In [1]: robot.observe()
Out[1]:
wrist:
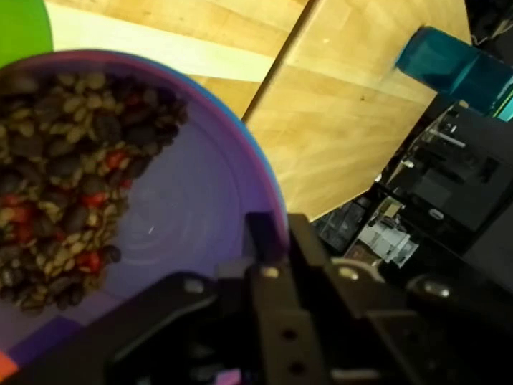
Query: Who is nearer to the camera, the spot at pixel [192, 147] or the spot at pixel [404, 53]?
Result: The spot at pixel [192, 147]
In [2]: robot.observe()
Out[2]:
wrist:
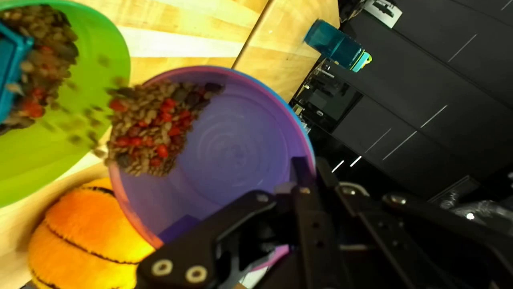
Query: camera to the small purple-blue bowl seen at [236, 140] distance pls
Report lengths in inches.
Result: 7.7 in
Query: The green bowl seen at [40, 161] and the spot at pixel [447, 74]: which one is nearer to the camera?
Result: The green bowl seen at [40, 161]
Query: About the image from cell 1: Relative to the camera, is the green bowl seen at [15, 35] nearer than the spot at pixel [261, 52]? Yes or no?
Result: Yes
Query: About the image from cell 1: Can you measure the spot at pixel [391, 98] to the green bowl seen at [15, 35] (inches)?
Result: 42.1 in
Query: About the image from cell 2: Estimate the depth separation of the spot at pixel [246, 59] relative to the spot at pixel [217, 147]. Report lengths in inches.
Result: 13.9 in
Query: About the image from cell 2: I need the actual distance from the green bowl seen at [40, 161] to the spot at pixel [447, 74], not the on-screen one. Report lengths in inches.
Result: 211.1 in
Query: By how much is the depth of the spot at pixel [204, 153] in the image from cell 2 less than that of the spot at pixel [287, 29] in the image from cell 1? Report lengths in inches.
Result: 10.8 in
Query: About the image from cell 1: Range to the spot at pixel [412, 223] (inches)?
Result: 230.4 in
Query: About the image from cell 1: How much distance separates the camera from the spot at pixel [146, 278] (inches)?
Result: 7.7 in
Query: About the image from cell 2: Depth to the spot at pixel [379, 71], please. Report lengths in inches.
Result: 191.2 in
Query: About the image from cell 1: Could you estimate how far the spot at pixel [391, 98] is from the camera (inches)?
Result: 46.2 in
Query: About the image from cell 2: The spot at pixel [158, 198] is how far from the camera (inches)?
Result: 7.3 in
